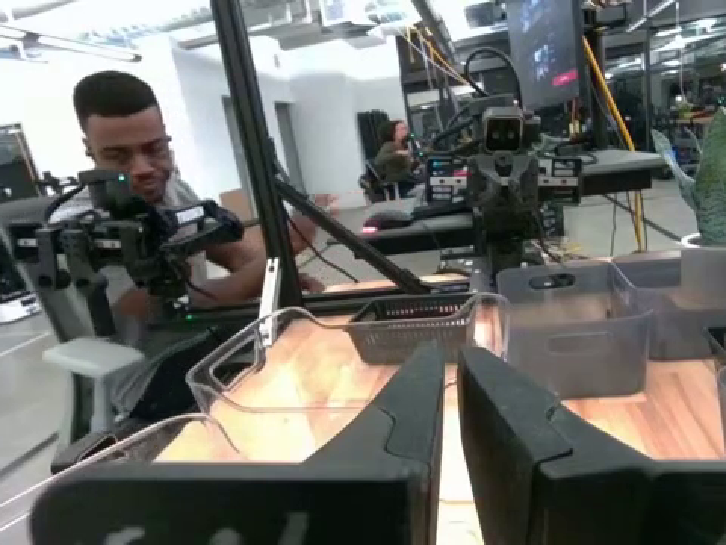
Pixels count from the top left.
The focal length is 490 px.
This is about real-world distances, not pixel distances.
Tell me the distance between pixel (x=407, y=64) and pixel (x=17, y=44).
Approximately 3.38 m
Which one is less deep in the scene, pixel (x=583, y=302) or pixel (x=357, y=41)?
Pixel (x=583, y=302)
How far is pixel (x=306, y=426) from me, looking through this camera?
Approximately 0.50 m
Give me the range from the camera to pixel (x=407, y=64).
Approximately 4.25 m
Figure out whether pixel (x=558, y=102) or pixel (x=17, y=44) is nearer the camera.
Pixel (x=558, y=102)
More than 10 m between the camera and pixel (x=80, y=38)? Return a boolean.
False
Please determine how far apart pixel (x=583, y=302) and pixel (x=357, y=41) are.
Approximately 4.26 m
